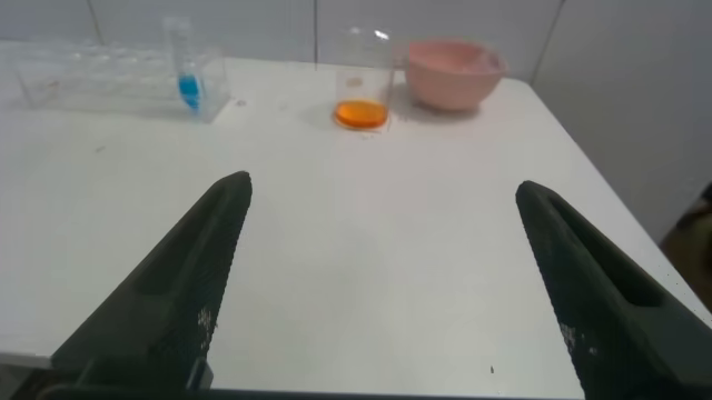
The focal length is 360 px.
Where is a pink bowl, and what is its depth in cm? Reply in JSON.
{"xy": [463, 59], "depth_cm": 56.5}
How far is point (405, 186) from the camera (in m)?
0.38
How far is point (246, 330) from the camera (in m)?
0.24
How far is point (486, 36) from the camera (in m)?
0.62
